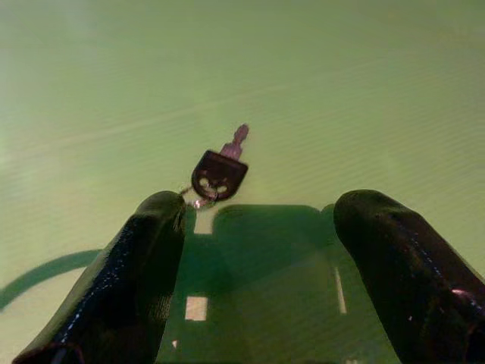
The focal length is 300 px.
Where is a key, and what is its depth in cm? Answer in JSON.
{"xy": [220, 172], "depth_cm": 12.2}
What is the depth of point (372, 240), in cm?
7.9
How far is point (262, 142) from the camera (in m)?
0.13
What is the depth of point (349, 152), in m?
0.13
